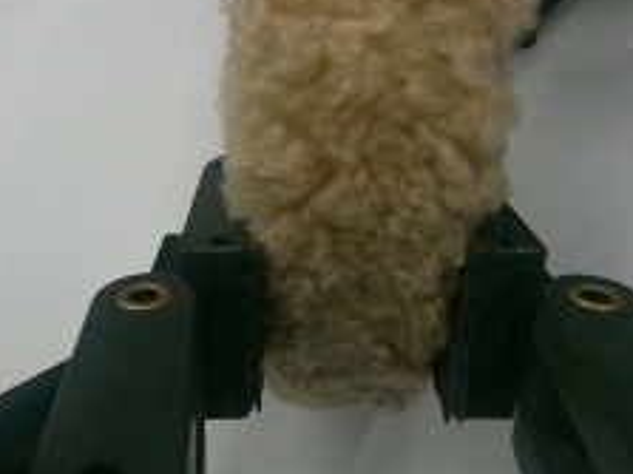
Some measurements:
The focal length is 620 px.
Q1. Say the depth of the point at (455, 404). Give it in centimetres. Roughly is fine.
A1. Roughly 9 centimetres.

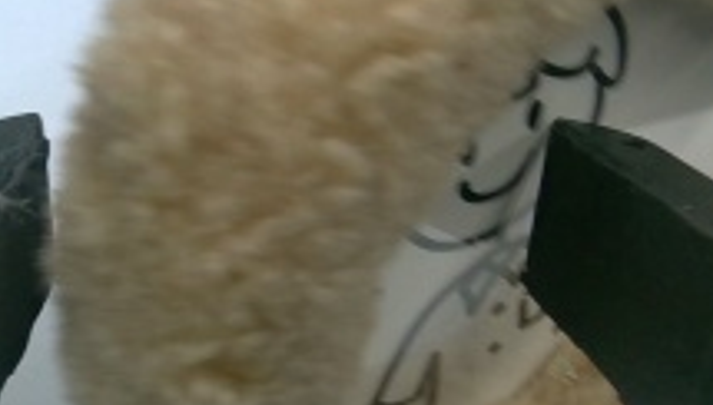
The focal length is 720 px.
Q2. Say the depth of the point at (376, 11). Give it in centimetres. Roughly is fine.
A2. Roughly 7 centimetres.

